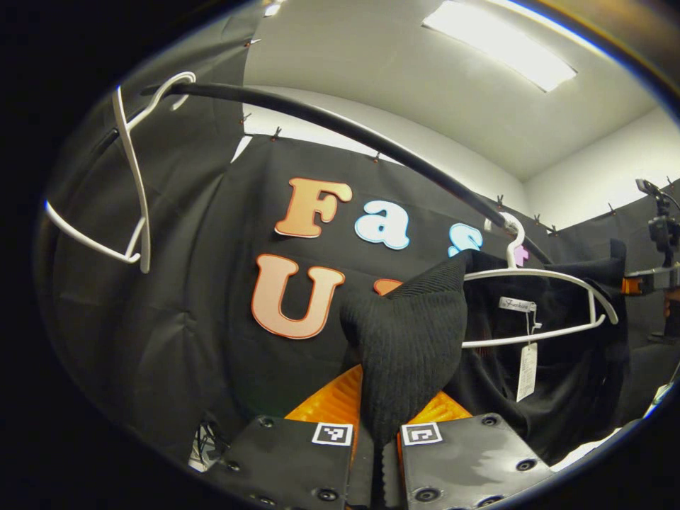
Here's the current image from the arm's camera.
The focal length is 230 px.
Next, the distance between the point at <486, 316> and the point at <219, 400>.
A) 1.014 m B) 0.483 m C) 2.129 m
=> A
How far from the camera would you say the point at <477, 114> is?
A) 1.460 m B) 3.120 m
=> A
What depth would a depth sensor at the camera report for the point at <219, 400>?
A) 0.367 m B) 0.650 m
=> B
